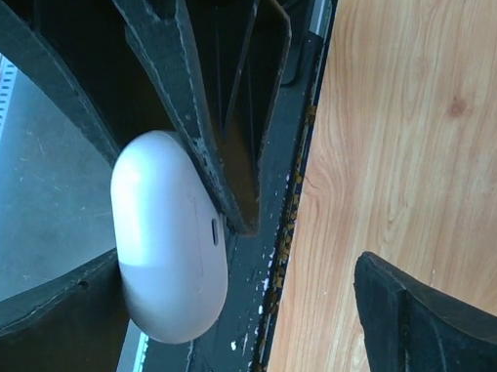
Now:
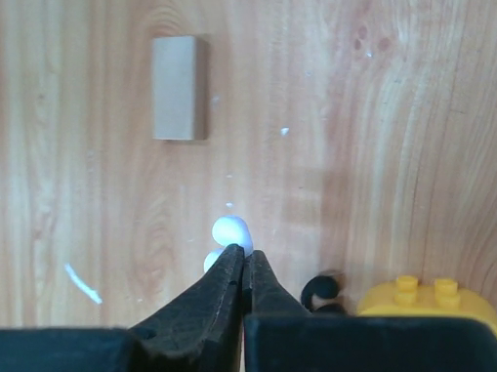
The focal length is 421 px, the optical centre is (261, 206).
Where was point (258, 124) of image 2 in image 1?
out of view
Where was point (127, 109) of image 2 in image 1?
[478, 244]
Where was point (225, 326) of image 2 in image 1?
on the gripper
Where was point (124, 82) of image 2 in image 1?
[478, 223]
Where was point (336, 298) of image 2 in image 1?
out of view
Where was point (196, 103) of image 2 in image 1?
out of view
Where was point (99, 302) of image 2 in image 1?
out of view
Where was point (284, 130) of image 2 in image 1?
out of view
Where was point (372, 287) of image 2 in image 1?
out of view
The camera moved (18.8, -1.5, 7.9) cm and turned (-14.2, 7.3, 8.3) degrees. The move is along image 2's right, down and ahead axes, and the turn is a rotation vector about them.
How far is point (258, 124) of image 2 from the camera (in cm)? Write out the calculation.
In image 1: out of view, so can't triangulate
Depth by eye ≈ 20.7 cm
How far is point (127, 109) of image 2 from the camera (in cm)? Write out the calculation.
In image 1: (478, 244)
Lens distortion: small
Corrected for the turn = (478, 244) rotated by (14.2, -7.3, -8.3) degrees = (413, 113)
Parallax in x = 413 - 127 = 286 px
Pixels from centre = 413 - 261 = 152 px
Depth = (focal length × move right - pixels from centre × move ahead) / parallax = (421 × 18.8 - 152 × 7.9) / 286 = (7914.8 - 1200.8) / 286 = 6714 / 286 = 23.5 cm
